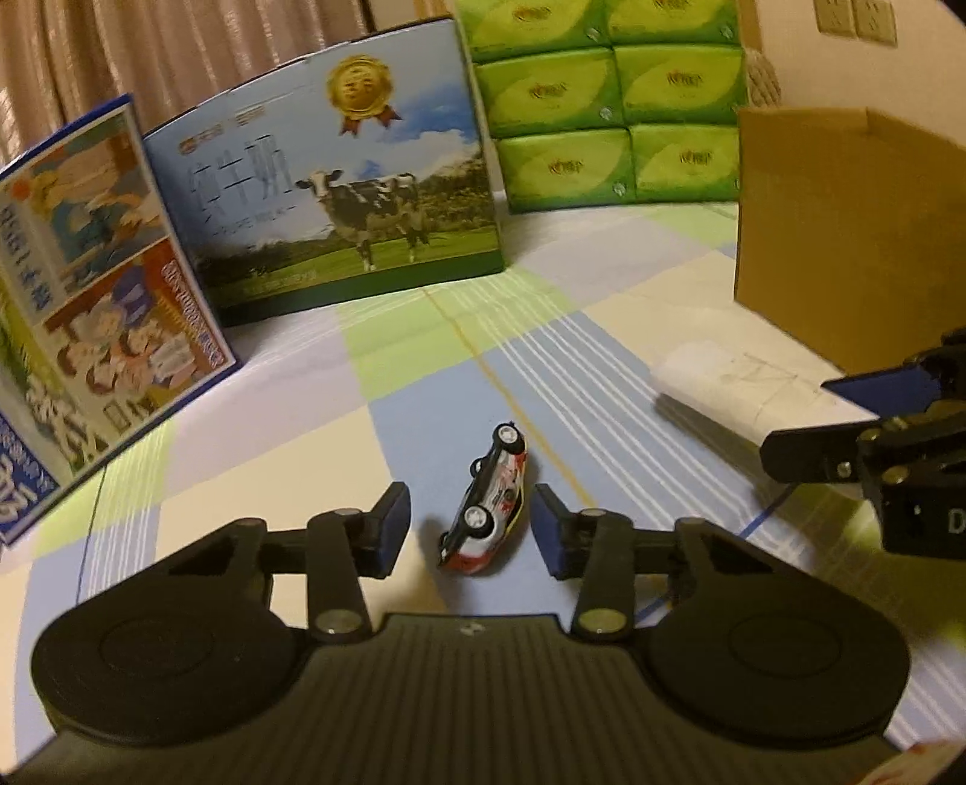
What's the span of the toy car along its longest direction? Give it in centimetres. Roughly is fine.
6
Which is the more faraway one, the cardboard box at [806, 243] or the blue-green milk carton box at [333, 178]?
blue-green milk carton box
